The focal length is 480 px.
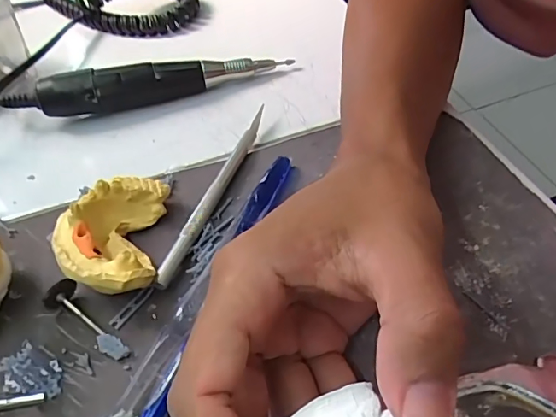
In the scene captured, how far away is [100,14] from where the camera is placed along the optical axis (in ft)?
1.330

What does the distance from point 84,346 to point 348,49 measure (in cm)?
21.8

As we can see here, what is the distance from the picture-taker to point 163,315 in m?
0.221

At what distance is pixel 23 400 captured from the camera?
7.48 inches

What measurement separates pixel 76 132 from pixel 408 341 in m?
0.280

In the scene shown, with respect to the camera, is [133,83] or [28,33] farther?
[28,33]

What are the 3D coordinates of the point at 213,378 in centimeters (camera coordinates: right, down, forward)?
(-1.8, 4.8, 13.5)

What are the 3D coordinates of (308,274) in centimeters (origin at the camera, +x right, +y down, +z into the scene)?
(1.0, 2.1, 15.2)

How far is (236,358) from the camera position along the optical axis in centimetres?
14.0

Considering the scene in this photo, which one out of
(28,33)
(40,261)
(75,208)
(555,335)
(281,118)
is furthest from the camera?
(28,33)

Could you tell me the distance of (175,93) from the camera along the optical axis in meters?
0.328

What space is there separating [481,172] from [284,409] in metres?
0.169

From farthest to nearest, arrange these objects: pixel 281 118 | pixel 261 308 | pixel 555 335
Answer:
pixel 281 118, pixel 555 335, pixel 261 308

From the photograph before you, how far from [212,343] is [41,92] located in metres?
0.245

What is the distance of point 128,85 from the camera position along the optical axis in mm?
316

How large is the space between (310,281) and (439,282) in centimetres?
4.2

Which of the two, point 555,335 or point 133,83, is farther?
point 133,83

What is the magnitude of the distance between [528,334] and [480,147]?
0.377 feet

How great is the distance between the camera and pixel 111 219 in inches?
9.68

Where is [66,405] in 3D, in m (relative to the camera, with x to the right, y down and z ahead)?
(-0.087, 0.081, 0.199)

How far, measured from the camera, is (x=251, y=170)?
27.6 centimetres

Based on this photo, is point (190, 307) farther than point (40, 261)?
No

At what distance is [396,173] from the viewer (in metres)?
0.173
